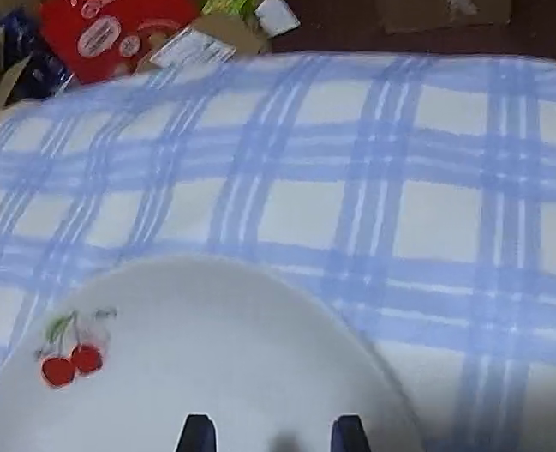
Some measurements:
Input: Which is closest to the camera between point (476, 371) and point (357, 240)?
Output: Point (476, 371)
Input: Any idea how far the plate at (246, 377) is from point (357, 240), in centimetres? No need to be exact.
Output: ~6 cm
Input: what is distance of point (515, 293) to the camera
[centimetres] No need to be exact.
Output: ~15 cm
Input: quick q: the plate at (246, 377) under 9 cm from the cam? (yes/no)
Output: No
